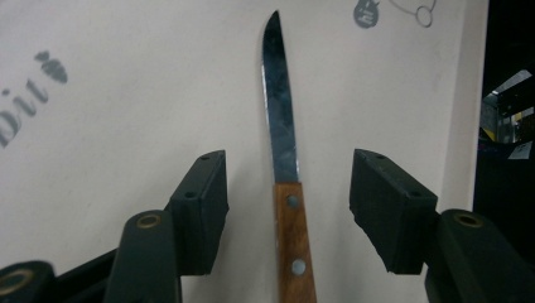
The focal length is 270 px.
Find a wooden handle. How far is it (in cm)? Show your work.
Location: (295, 274)
Opposite edges: (278, 243), (308, 242)
Apparent size = sqrt((308 - 278)^2 + (243 - 242)^2) = 30 px
True size ≈ 1.1 cm
Depth = focal length * true size / apparent size = 270 * 1.1 / 30 = 9.9 cm
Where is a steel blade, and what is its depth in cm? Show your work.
Location: (278, 96)
Opposite edges: (265, 98), (290, 96)
Apparent size = sqrt((290 - 265)^2 + (98 - 96)^2) = 25 px
True size ≈ 1.4 cm
Depth = focal length * true size / apparent size = 270 * 1.4 / 25 = 15.1 cm
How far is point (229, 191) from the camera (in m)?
0.130
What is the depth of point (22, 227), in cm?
10.7
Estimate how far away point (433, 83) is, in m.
0.186
